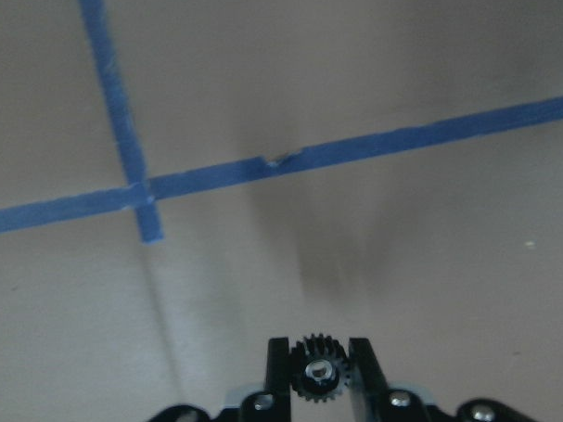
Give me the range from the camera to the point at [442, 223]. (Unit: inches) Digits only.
7.6
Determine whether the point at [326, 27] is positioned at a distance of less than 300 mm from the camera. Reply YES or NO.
YES.
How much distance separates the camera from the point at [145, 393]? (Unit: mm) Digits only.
199
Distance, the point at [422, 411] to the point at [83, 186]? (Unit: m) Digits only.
0.154
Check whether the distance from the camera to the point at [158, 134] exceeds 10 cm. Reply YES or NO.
YES.
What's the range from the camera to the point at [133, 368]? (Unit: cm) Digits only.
19.7
